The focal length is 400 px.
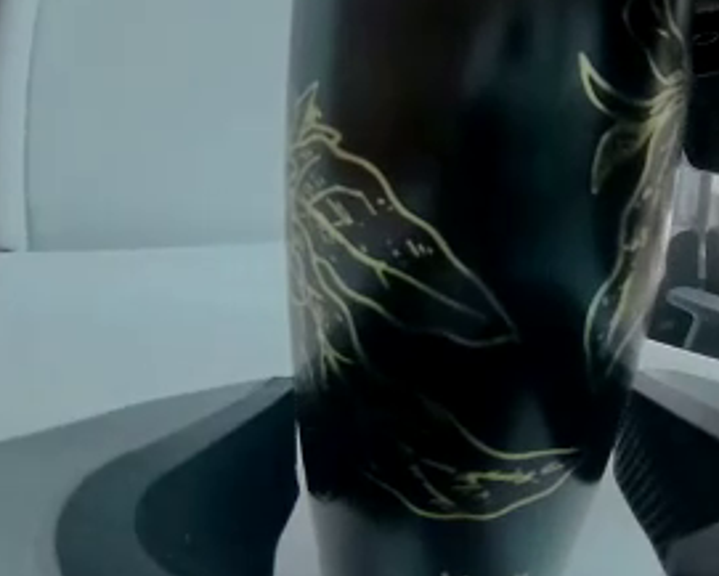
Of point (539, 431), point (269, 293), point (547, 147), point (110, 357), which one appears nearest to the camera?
point (547, 147)

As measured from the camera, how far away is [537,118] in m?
0.053

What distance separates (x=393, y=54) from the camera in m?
0.057

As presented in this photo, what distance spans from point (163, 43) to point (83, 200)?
0.628 ft

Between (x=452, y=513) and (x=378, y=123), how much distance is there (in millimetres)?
86

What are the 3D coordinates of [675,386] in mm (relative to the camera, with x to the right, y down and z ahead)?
(84, 32, 91)

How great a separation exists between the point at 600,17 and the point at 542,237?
1.50 inches

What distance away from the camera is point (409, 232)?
0.215 feet

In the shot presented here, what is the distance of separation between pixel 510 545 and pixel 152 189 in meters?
0.471

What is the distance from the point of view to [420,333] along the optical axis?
72 mm

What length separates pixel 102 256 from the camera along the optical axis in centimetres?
39.7

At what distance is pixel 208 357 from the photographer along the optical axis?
25.1cm

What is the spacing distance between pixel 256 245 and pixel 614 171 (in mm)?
479

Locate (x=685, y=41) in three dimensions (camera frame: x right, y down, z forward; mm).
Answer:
(63, -46, 51)

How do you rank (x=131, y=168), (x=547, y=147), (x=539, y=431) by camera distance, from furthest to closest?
(x=131, y=168), (x=539, y=431), (x=547, y=147)

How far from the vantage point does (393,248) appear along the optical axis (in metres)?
0.068

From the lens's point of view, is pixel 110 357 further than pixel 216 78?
No

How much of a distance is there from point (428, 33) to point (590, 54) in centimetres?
2.7

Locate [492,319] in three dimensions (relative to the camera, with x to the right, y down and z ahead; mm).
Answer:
(22, 6, 67)

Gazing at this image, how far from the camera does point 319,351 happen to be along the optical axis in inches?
3.51

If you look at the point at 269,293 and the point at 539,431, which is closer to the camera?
the point at 539,431

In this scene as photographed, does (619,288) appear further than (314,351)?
No

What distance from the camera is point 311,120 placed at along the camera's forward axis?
72 mm
